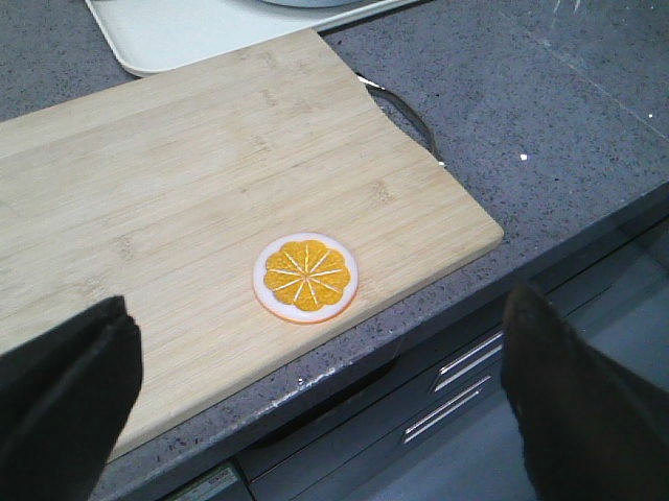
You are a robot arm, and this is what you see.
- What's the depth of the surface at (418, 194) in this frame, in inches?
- Roughly 12.7 in from the viewpoint.
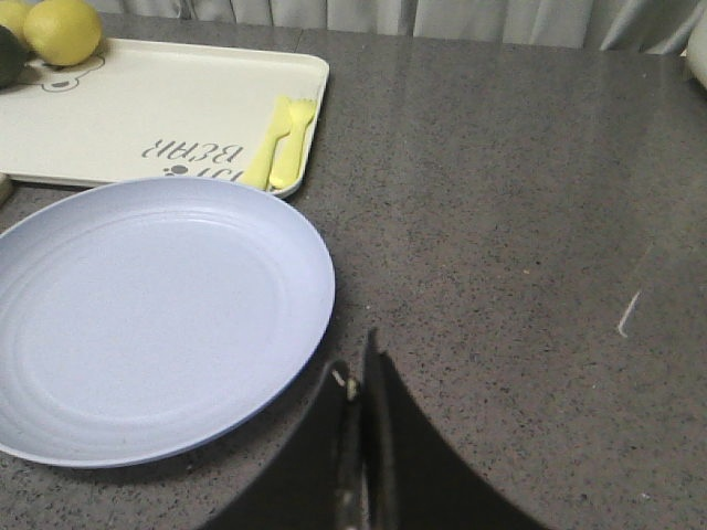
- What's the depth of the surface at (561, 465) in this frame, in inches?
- Roughly 11.4 in from the viewpoint.
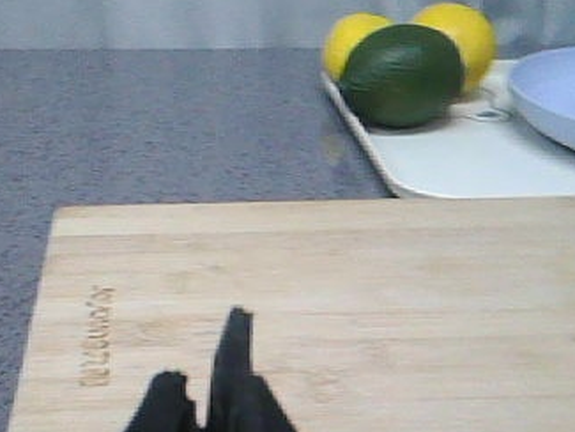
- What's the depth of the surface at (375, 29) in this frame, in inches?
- Roughly 24.7 in from the viewpoint.
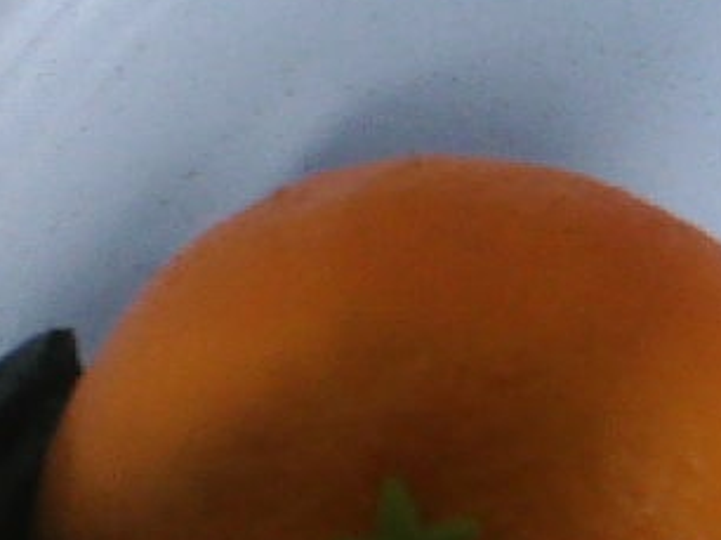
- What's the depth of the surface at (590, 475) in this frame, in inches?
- Roughly 3.1 in from the viewpoint.
